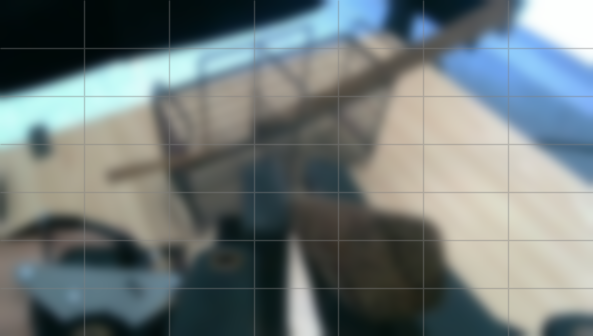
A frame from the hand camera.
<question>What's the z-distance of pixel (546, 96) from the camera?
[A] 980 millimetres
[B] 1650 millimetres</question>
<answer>[B]</answer>
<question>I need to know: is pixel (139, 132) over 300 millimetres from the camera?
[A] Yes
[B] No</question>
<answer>[A]</answer>
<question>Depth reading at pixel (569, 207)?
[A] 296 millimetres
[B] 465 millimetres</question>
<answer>[B]</answer>
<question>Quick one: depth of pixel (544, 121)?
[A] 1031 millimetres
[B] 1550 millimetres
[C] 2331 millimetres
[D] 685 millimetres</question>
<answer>[B]</answer>
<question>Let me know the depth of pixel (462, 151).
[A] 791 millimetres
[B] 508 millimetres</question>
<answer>[B]</answer>
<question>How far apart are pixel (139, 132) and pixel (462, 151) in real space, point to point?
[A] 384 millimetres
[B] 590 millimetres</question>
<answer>[A]</answer>
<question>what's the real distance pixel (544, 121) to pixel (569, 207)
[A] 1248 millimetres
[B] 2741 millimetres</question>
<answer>[A]</answer>
